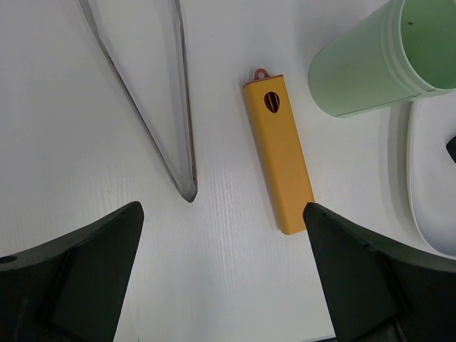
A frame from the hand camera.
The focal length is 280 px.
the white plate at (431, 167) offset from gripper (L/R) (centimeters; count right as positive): 31.1
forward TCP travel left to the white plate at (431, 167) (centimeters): 20.0
